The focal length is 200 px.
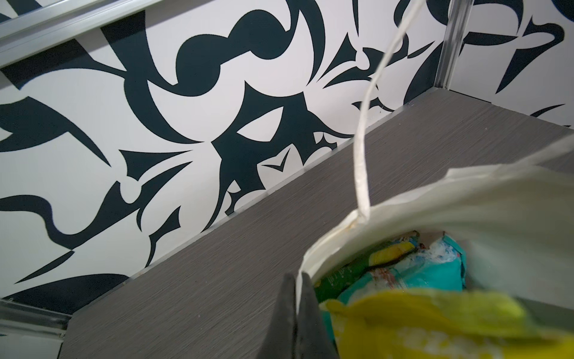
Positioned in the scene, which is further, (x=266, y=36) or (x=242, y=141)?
(x=242, y=141)

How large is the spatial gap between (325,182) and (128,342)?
1.601 feet

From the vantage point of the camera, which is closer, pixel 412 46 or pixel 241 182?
pixel 241 182

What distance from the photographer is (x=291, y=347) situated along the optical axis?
0.060m

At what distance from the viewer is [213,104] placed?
0.386 m

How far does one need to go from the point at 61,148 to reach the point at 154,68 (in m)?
0.186

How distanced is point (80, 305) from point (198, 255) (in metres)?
0.297

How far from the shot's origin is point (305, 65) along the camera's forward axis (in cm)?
43.4

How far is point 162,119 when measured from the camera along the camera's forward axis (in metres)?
0.359

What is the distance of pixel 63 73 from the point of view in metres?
0.275

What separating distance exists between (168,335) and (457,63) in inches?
37.95

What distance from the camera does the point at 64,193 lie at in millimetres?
344

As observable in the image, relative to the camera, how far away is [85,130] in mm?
317

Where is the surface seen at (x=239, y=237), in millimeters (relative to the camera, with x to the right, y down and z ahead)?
(-126, 139, 456)

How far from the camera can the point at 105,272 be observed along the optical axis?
1.483 ft

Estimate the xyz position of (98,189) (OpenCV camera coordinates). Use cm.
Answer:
(-35.7, 2.9, 36.5)

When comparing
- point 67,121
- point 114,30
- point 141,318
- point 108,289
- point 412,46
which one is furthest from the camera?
point 412,46
